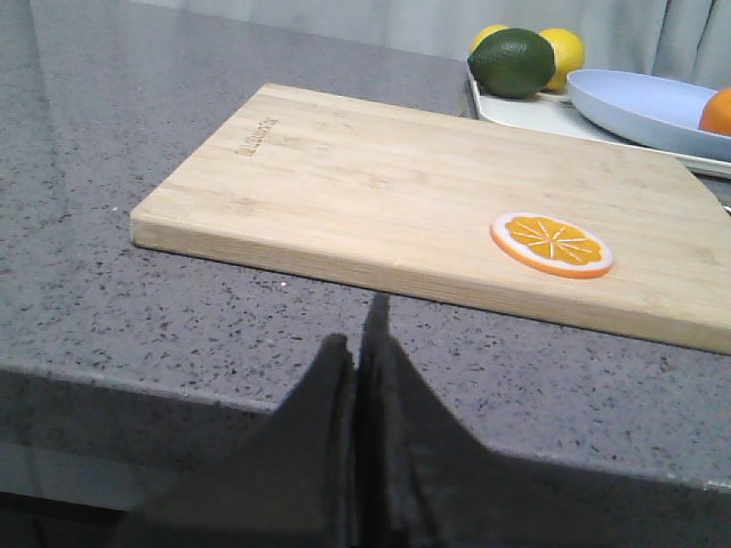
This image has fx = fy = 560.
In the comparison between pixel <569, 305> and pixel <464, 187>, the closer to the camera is pixel <569, 305>.
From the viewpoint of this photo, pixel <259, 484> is 6.5 centimeters away.
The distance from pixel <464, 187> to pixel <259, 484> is 27.8 centimeters.
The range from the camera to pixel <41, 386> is 18.5 centimeters.
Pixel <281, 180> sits 29.9 centimeters from the camera.
